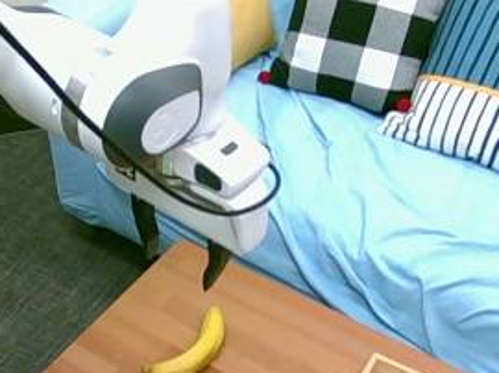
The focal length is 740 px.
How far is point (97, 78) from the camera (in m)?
0.605
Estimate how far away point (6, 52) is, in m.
0.447
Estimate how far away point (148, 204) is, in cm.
84.9
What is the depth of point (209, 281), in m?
0.857
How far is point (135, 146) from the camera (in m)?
0.613
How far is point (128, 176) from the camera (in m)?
0.831
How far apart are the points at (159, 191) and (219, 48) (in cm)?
19.6
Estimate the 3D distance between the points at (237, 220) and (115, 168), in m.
0.175
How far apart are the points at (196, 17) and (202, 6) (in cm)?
1.0
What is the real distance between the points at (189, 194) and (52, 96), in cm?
20.0
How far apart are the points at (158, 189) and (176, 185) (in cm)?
3.2
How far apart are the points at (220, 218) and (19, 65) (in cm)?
25.3
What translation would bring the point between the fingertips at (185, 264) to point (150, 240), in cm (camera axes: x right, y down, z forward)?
-4.2, -2.9, -0.1
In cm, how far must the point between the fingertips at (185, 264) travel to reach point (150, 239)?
5.2
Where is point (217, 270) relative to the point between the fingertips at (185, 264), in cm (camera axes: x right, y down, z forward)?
3.4, 0.8, -5.1
